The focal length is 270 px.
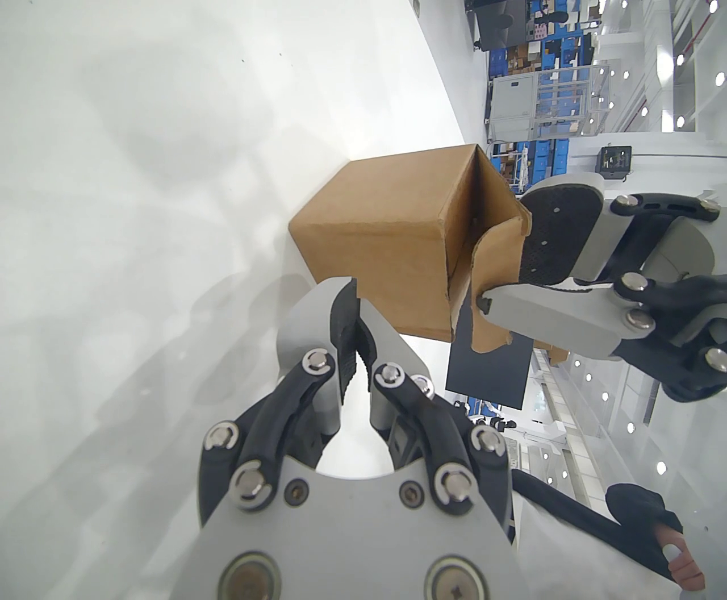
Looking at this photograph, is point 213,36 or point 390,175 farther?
point 390,175

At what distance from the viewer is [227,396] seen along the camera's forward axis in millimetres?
122

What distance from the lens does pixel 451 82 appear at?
272.2cm

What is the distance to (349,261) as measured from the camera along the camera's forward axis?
0.145 meters

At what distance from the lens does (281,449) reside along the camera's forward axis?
6.6cm

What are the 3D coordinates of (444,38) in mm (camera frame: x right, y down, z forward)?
(832, -2465, 2357)

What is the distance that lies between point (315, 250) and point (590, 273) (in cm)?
14.7

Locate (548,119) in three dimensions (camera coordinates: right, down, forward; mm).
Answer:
(3490, -3320, 4596)

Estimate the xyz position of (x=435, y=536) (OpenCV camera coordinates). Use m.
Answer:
(0.016, 0.046, 0.051)

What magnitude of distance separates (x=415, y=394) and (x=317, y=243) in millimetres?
94

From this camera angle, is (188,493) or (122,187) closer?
(122,187)

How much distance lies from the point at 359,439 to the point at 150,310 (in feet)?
0.717

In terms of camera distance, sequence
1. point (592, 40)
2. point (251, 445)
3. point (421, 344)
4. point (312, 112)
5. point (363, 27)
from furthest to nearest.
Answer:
1. point (592, 40)
2. point (421, 344)
3. point (363, 27)
4. point (312, 112)
5. point (251, 445)

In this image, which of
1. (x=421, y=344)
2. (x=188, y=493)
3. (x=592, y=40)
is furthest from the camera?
(x=592, y=40)

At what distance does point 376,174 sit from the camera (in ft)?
0.524

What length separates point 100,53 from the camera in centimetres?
6.8

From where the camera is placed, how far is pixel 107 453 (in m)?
0.082

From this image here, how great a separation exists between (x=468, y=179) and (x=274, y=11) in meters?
0.125

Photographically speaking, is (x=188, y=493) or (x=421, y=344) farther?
(x=421, y=344)

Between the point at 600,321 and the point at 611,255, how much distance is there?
5.8cm

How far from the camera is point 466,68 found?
3.186 metres

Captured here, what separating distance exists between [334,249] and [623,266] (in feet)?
0.485

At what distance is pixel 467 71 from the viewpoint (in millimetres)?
3255
